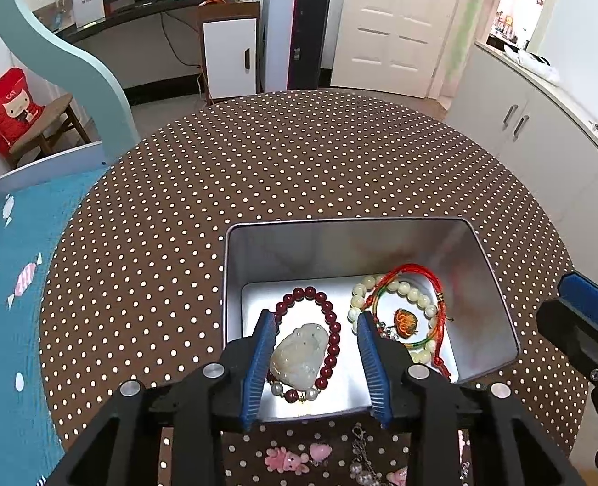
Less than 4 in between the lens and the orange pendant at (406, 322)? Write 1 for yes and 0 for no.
0
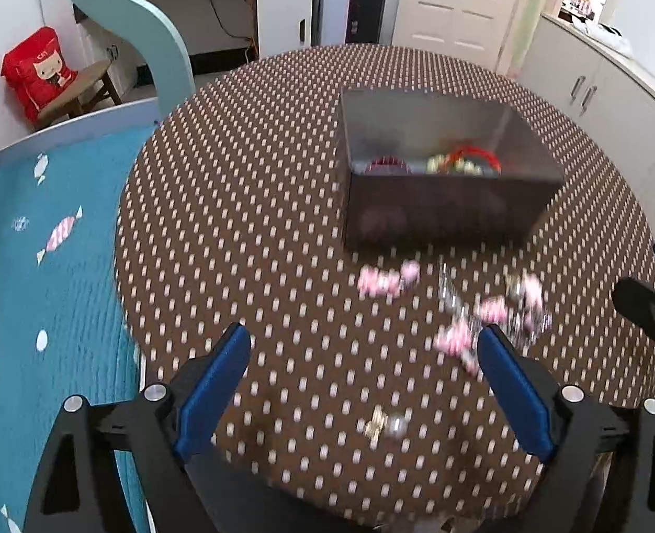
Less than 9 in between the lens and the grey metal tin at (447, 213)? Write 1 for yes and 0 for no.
1
